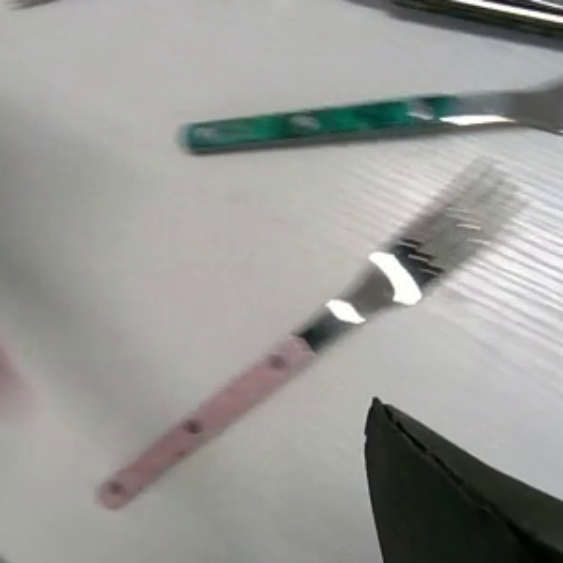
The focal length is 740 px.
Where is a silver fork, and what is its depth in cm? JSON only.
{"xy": [479, 206], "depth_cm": 29.0}
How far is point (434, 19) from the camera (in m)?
0.303
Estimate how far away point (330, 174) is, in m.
0.313
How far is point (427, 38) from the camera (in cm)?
30.3
